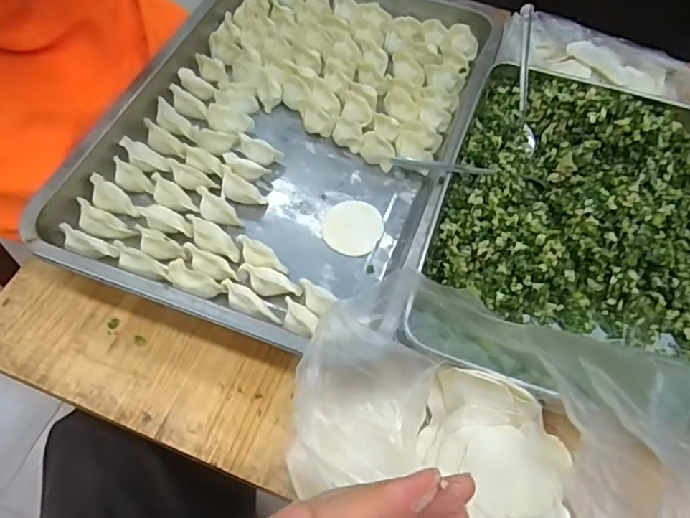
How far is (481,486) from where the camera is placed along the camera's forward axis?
377mm

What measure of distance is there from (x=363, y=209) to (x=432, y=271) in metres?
0.096

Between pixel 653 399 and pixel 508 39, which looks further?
pixel 508 39

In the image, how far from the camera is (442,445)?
411 mm

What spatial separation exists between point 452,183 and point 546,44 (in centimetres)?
27.1

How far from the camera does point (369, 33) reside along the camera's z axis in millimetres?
647

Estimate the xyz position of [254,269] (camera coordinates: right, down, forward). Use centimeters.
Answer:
(-7.8, 0.9, 47.1)

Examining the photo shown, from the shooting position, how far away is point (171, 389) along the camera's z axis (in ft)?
1.455

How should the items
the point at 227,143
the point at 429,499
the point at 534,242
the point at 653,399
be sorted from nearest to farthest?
1. the point at 429,499
2. the point at 653,399
3. the point at 534,242
4. the point at 227,143

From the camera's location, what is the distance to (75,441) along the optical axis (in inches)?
18.52

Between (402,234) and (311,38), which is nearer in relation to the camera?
(402,234)

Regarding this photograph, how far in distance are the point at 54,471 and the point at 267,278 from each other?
0.251 metres

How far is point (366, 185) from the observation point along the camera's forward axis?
554mm

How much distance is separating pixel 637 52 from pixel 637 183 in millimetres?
245

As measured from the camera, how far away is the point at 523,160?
0.554 m

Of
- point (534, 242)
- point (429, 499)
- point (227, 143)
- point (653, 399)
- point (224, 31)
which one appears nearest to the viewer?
point (429, 499)

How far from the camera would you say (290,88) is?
1.952 feet

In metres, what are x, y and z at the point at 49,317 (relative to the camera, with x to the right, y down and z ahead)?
(-0.254, 0.050, 0.474)

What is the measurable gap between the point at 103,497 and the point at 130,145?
1.049ft

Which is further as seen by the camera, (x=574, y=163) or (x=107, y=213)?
(x=574, y=163)

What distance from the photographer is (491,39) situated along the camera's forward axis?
61.7 centimetres

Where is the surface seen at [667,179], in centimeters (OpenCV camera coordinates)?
(29.7, -7.4, 51.0)

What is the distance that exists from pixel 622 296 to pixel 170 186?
0.416 metres
